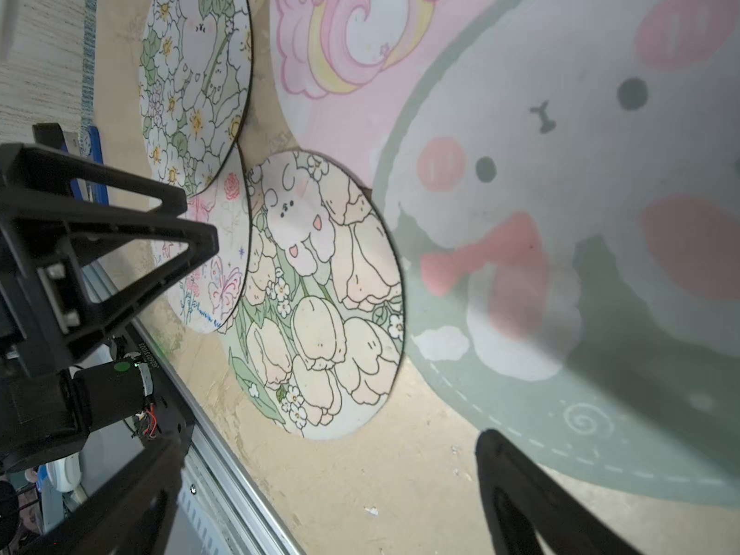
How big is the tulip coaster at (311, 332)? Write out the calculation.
Physical size ≈ 17.2 cm
Edges: (293, 432), (342, 170)
Size in pixels = √((342 − 293)² + (432 − 170)²) = 267 px
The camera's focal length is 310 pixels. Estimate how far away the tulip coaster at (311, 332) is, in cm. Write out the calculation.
Depth = focal length × physical size ÷ size in pixels = 310 × 17.2 ÷ 267 = 20.0 cm
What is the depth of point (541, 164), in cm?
12.1
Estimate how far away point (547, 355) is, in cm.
12.6
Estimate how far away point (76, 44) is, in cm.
43.5
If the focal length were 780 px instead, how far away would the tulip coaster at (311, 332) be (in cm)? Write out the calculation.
Depth = focal length × physical size ÷ size in pixels = 780 × 17.2 ÷ 267 = 50.2 cm
